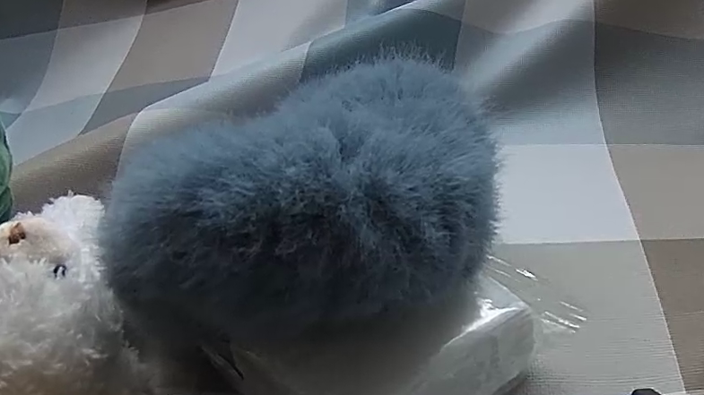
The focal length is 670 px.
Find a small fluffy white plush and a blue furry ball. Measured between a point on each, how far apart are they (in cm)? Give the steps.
Small fluffy white plush: at (21, 350), depth ≈ 12.9 cm
Blue furry ball: at (345, 204), depth ≈ 12.2 cm
Offset across the image ≈ 8.1 cm
Depth offset = 12.9 − 12.2 = 0.7 cm
Straight-line distance = √(offset across the image² + depth offset²) = √(8.1² + 0.7²) = 8.1 cm
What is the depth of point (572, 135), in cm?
25.4
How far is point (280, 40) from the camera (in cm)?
30.0
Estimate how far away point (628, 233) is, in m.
0.204
